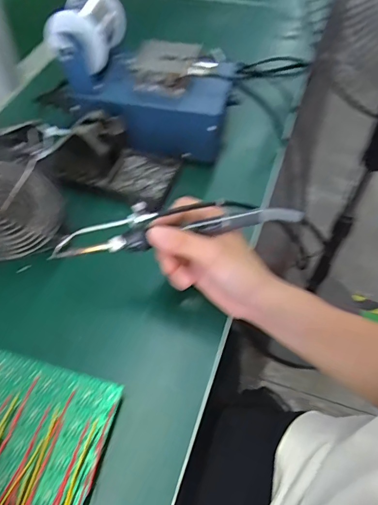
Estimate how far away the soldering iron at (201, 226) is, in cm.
32.8
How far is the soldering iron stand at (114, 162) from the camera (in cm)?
43.3
